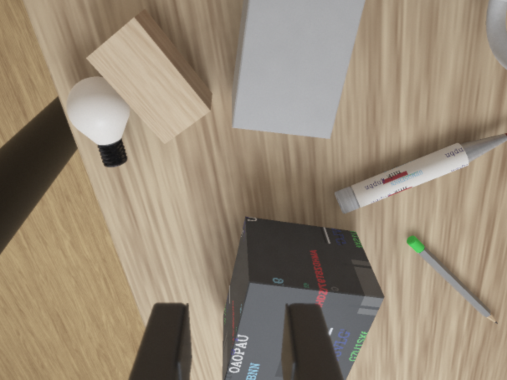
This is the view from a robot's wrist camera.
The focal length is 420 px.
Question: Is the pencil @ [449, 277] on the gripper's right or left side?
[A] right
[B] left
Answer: [A]

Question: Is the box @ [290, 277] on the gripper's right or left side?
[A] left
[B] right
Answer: [B]

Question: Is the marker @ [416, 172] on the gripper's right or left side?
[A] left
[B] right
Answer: [B]

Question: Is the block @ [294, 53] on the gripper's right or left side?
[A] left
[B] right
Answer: [B]

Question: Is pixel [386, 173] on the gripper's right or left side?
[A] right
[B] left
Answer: [A]

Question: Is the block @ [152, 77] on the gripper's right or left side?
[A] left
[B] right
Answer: [A]

